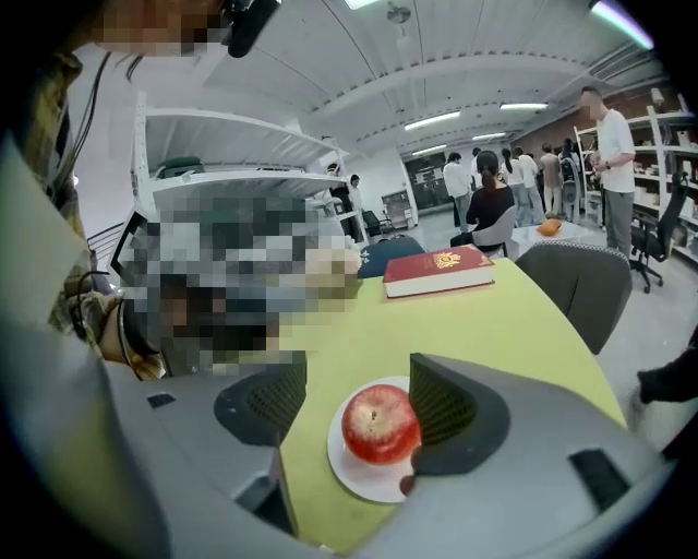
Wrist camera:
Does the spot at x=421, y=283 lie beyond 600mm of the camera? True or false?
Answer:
False
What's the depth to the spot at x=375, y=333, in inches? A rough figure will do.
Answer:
About 13in
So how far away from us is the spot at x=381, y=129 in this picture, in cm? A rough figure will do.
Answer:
About 320cm
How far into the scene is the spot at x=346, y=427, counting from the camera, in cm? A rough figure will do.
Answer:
About 12cm
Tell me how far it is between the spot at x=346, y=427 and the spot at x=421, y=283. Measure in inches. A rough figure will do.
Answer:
About 13in
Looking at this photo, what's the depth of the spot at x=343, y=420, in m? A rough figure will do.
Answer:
About 0.12m
